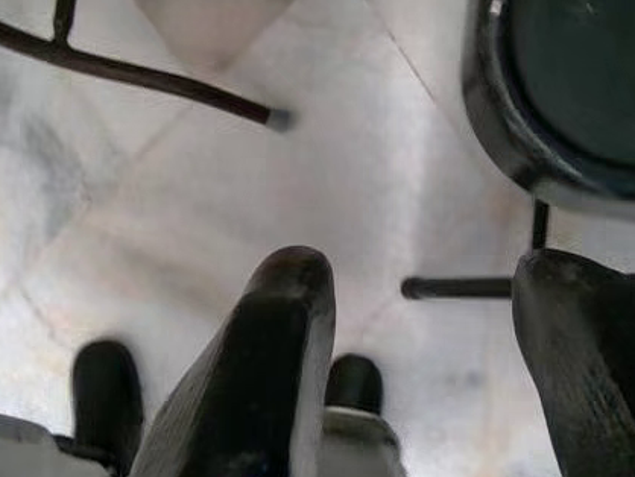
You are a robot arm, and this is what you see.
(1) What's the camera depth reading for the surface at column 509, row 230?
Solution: 0.650 m.
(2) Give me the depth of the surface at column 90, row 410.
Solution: 0.639 m.
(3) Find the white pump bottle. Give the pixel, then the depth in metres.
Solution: I can't see the white pump bottle here.
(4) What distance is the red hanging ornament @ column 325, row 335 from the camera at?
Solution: No red hanging ornament in view, so I can't say.
